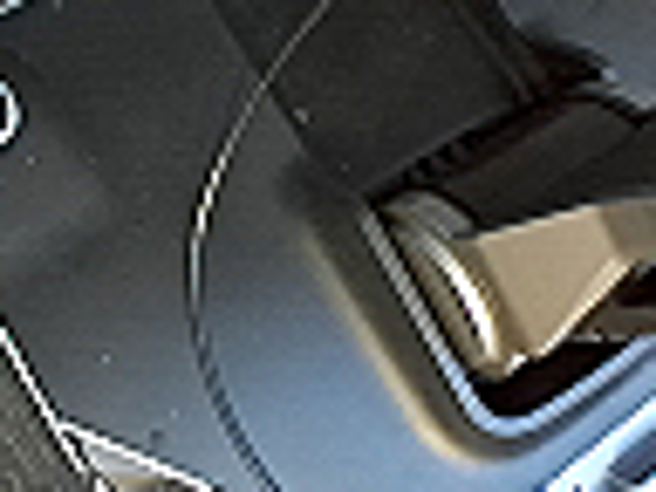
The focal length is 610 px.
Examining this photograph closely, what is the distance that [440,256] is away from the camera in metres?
0.35

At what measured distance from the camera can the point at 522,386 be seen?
0.45 m

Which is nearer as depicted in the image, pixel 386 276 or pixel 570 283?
pixel 570 283

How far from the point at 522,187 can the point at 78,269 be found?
27.5 centimetres

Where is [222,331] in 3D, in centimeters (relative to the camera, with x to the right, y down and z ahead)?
(-6.9, 5.6, 39.5)

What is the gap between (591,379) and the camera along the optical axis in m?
0.42

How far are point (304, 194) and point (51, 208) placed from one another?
0.16 meters

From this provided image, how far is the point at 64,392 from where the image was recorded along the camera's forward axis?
0.37m

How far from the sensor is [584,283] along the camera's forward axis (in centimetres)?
28.2

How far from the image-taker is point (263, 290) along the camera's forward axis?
0.41 metres

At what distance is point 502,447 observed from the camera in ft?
1.38

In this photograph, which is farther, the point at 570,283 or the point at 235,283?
the point at 235,283

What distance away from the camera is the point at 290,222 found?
41.6 centimetres

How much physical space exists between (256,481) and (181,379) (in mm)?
81

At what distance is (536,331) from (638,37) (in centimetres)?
31.7

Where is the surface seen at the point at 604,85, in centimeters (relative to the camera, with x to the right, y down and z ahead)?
(18.7, -10.8, 42.6)

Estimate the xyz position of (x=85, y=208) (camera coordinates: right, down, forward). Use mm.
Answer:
(-156, -24, 387)

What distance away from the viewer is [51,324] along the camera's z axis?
14.62 inches

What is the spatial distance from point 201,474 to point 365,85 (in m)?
0.30

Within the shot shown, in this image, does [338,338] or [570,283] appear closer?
[570,283]

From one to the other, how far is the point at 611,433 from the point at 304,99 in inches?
13.09
